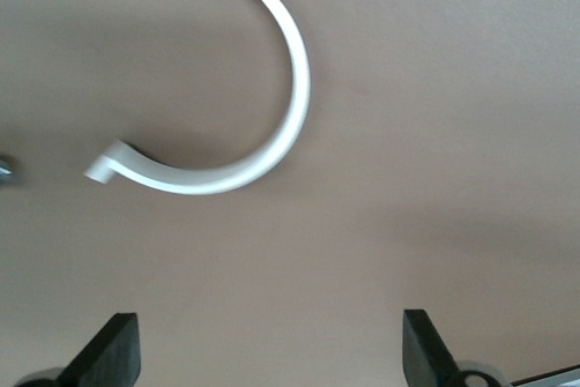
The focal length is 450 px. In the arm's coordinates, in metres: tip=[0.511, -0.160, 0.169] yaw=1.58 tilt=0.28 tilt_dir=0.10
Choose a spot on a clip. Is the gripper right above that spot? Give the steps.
Clip: at (299, 89)
Where the gripper would land: (279, 158)
Gap right in the image ≈ 0.015 m
Gap up in the image ≈ 0.048 m
Image right, in the arm's axes = (cos(yaw), sin(yaw)) = (cos(1.58), sin(1.58)) = (-0.009, 1.000)
Image up, in the arm's axes = (-sin(yaw), cos(yaw)) = (-1.000, -0.009)
Move = gap right × image right + gap up × image up = 0.015 × (-0.009, 1.000) + 0.048 × (-1.000, -0.009) = (-0.048, 0.015) m
Target = tip + move = (0.511, -0.160) + (-0.048, 0.015) = (0.463, -0.145) m
Distance to move = √((-0.048)² + 0.015²) = 0.050 m
Lined up (within 0.02 m)? 0.050 ≥ 0.02, so no
